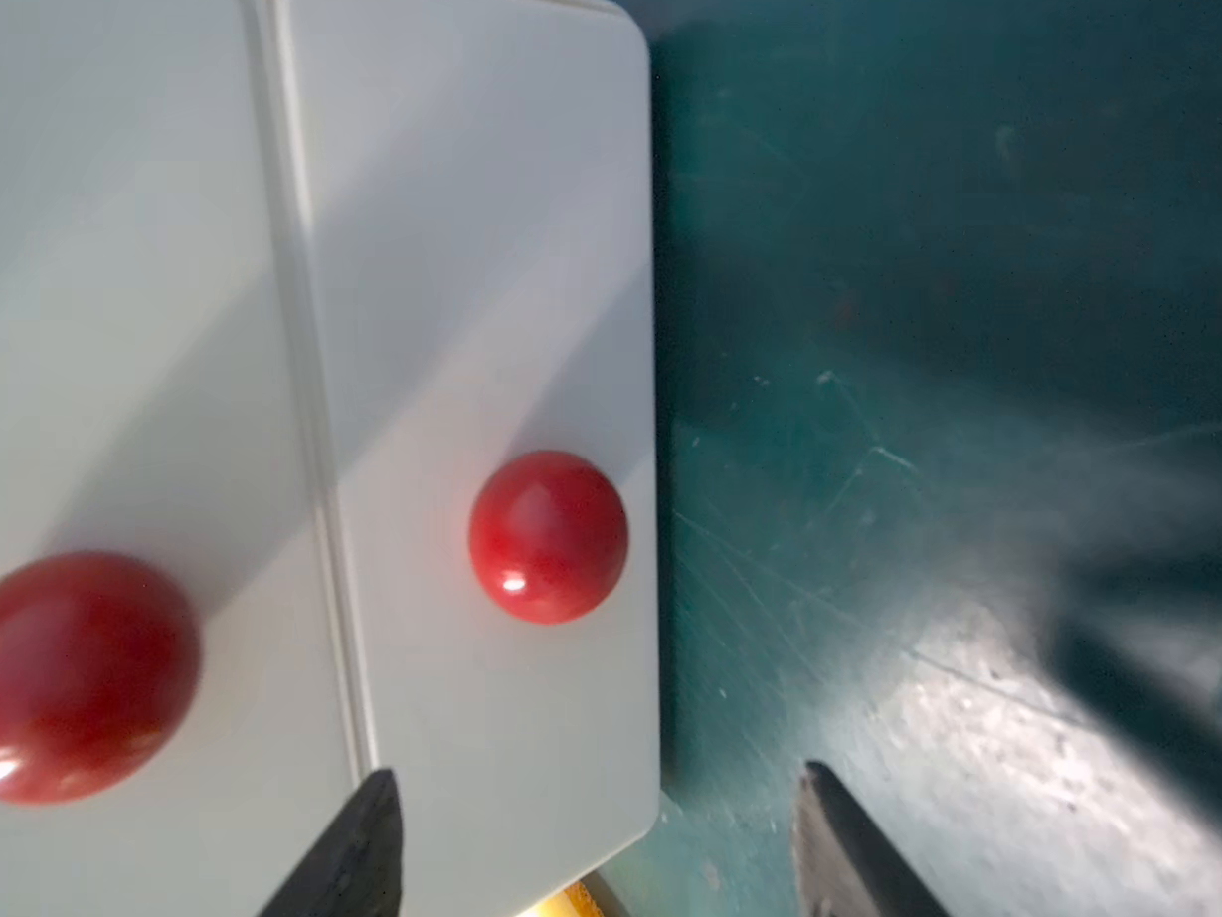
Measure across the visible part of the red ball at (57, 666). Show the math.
Real size ≈ 3.0 cm
Opposite edges: (9, 575), (118, 781)
Apparent size = √((118 − 9)² + (781 − 575)²) = 233 px
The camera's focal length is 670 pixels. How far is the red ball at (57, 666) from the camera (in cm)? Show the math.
Distance = focal length × real size / apparent size = 670 × 3.0 / 233 = 8.6 cm
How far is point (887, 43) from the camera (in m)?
0.095
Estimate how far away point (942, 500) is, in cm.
9.8
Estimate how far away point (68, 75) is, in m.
0.090
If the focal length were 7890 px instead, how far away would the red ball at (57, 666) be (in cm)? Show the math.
Distance = focal length × real size / apparent size = 7890 × 3.0 / 233 = 101.6 cm
